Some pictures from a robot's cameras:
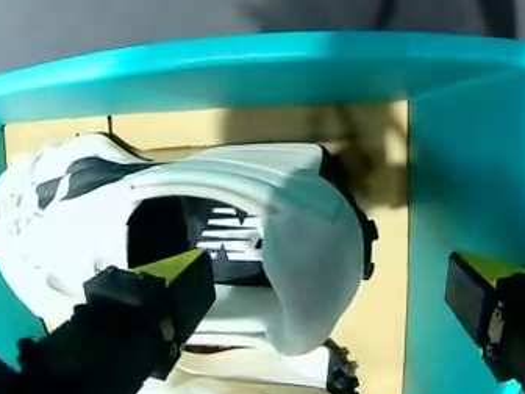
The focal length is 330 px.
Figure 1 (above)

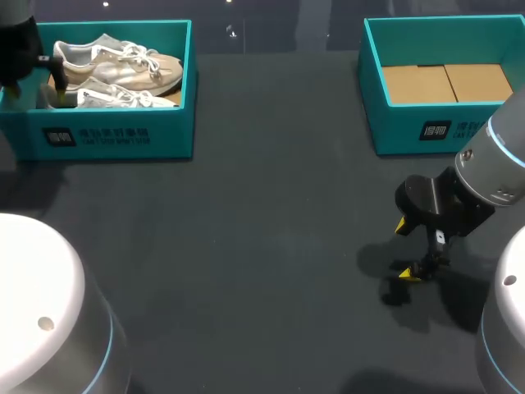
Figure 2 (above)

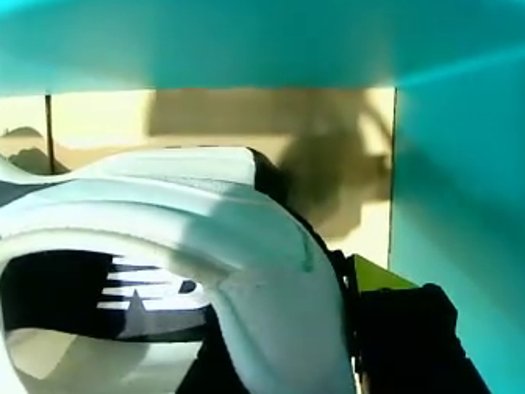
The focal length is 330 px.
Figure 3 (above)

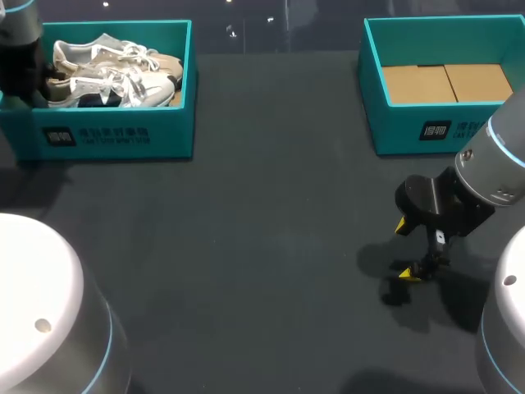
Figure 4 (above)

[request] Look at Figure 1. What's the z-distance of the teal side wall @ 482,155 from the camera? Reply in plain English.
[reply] Measured from the camera, the teal side wall @ 482,155 is 10.3 cm away.
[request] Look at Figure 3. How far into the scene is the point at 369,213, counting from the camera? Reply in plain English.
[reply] The point at 369,213 has a depth from the camera of 17.7 cm.
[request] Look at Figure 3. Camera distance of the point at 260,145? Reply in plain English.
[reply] Relative to the camera, the point at 260,145 sits at a depth of 17.2 cm.
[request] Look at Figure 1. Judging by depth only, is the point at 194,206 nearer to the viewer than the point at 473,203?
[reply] no
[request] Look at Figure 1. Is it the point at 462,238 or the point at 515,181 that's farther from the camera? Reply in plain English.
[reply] Checking the point at 462,238 against the point at 515,181, the farther from the camera turns out to be the point at 462,238.
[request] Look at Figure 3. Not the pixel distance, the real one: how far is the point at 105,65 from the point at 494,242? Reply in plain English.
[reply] In the real scene, the point at 105,65 and the point at 494,242 are separated by 13.5 cm, point to point.
